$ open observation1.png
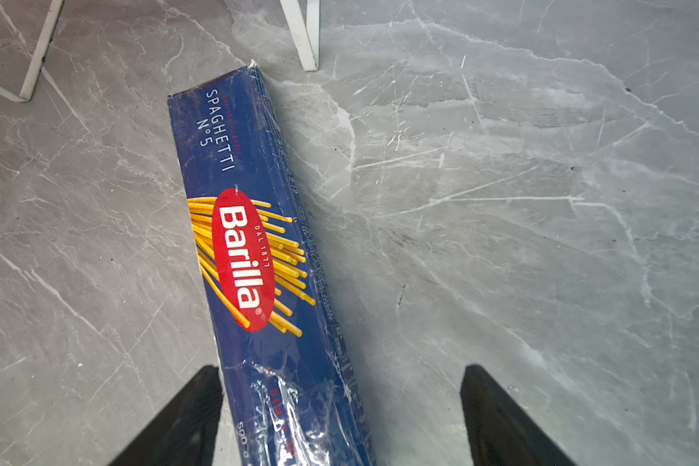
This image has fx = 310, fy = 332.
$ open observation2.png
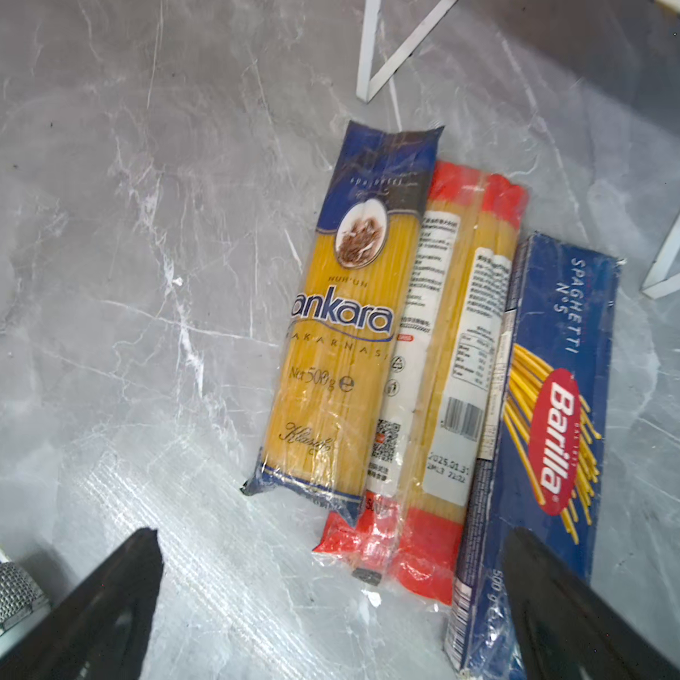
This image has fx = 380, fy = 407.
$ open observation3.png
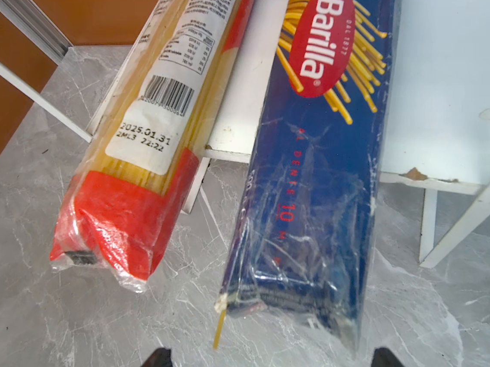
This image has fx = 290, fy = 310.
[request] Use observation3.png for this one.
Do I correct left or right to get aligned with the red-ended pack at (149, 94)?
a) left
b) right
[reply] a
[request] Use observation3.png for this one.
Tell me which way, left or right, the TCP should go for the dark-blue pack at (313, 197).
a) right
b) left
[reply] a
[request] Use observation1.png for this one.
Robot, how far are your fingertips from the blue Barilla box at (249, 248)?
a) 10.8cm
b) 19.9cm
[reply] a
